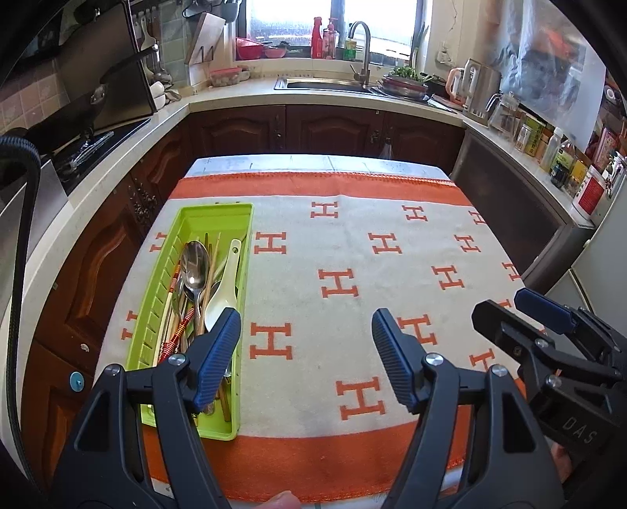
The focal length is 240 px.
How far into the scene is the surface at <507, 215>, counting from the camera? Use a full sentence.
The camera sees the surface at <507, 215> at a depth of 60.2 centimeters.
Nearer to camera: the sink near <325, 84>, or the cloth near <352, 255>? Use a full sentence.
Of the cloth near <352, 255> and the sink near <325, 84>, the one nearer the lens is the cloth.
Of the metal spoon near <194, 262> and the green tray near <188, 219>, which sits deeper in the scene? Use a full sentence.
Between the metal spoon near <194, 262> and the green tray near <188, 219>, the more distant from the lens is the green tray.
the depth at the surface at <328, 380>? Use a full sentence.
Measured from the camera, the surface at <328, 380> is 22.0 centimeters away.
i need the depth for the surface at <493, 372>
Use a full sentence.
The camera is separated from the surface at <493, 372> by 6.0 centimeters.
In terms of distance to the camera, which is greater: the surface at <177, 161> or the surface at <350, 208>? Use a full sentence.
Of the surface at <177, 161> and the surface at <350, 208>, the more remote from the camera is the surface at <177, 161>.
